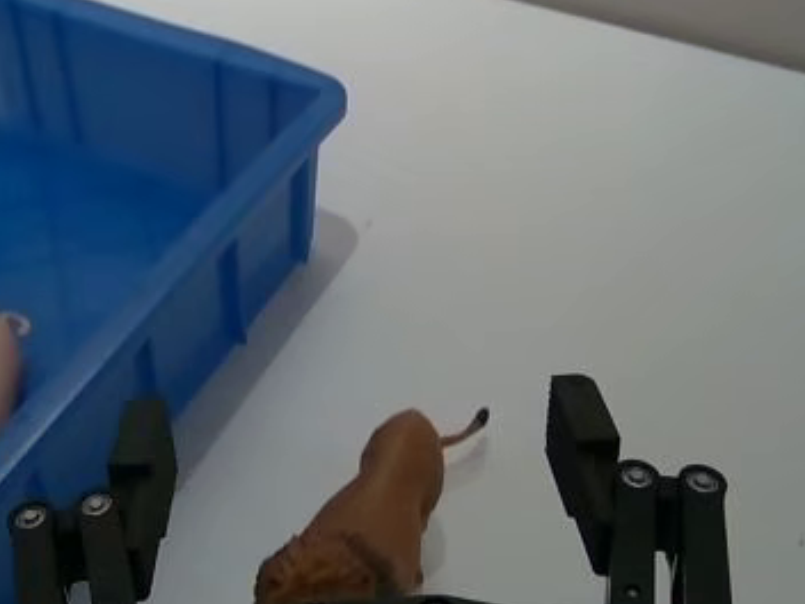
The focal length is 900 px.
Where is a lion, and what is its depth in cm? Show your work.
Location: (373, 513)
Endpoints: (336, 493), (422, 565)
Size in the image = √((422 − 336)² + (565 − 493)²) = 112 px
Physical size ≈ 2.6 cm
Depth = focal length × physical size / size in the image = 900 × 2.6 / 112 = 20.9 cm
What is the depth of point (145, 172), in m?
0.382
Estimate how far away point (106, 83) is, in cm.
36.4
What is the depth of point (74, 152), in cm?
39.1
